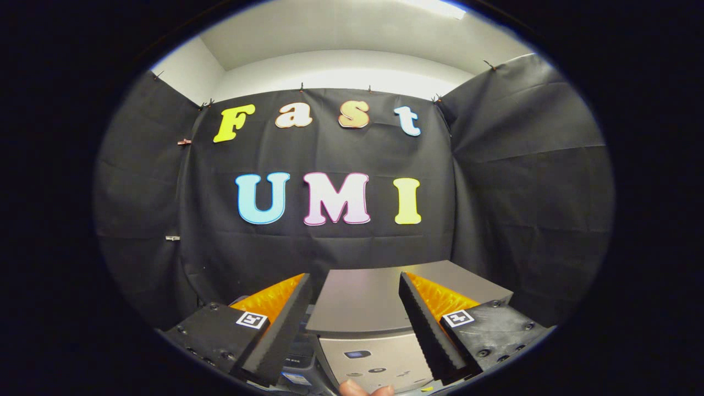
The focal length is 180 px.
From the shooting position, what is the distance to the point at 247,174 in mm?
877

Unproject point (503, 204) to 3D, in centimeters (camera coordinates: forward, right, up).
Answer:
(67.4, 72.4, 0.3)

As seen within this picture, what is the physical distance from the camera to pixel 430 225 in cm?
96.8

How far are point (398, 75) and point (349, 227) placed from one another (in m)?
1.512

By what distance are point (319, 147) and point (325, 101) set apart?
16.64 inches

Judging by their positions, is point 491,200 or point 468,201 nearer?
point 491,200

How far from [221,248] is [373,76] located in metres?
1.790

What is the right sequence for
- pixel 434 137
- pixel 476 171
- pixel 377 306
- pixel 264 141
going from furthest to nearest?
1. pixel 434 137
2. pixel 264 141
3. pixel 476 171
4. pixel 377 306

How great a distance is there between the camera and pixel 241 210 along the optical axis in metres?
0.847

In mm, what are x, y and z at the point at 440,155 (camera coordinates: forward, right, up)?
(1007, 523, 360)

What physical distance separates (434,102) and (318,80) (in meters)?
0.928

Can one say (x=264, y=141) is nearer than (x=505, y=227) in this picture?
No

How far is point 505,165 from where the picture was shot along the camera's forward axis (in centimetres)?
64.1

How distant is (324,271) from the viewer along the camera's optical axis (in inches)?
34.55

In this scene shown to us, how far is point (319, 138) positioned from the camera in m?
0.965

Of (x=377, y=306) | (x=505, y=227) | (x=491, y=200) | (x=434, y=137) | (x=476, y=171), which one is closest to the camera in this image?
(x=377, y=306)

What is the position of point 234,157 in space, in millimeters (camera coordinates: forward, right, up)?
(871, -743, 332)

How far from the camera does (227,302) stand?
0.738 meters

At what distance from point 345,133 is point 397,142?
0.327 metres

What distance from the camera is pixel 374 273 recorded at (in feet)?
1.556

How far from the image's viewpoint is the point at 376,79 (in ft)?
3.637

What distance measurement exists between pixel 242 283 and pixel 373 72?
6.561 ft

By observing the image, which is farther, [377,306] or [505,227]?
[505,227]
